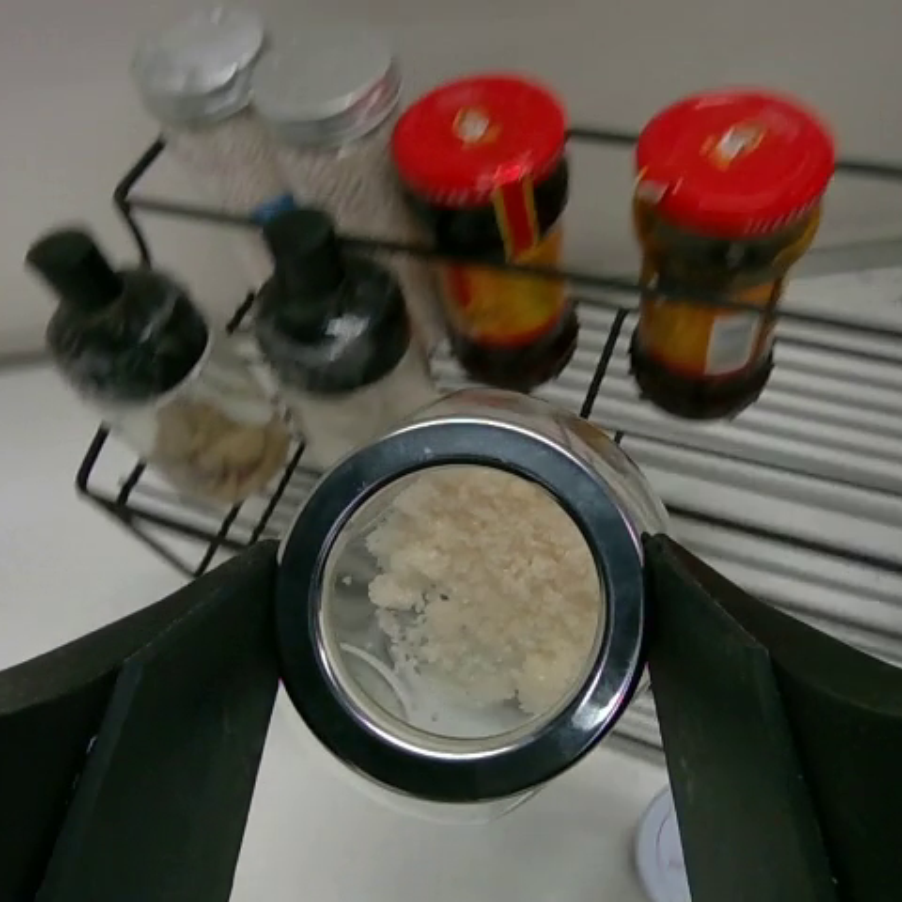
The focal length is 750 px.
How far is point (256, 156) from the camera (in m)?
0.312
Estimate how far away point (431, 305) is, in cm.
36.1
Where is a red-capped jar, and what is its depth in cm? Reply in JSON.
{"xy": [733, 164], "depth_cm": 24.2}
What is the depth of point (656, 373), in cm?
32.6
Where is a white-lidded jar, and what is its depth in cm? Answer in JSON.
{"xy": [327, 85], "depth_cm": 27.3}
